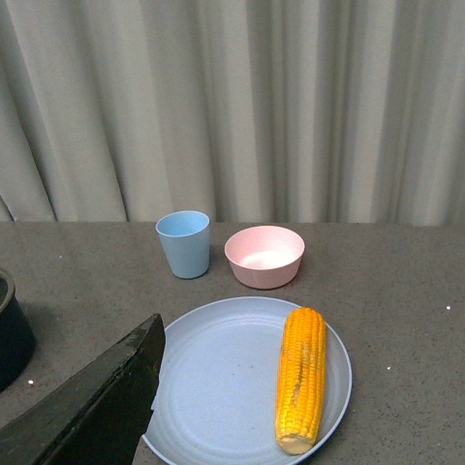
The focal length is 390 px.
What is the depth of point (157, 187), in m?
0.71
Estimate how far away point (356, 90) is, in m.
0.64
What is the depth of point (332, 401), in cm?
38.3
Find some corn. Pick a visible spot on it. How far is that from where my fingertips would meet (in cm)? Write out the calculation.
Where the fingertips would meet: pixel (313, 324), depth ≈ 10.0 cm
Corn: pixel (300, 385), depth ≈ 36.5 cm
Forward = object depth - fingertip depth = 36.5 - 10.0 = 26.5 cm
Right of the fingertips ≈ 0.9 cm
Down from the fingertips ≈ 11.8 cm
Distance = sqrt(forward^2 + right^2 + down^2) = sqrt(26.5^2 + 0.9^2 + 11.8^2) = 29.0 cm
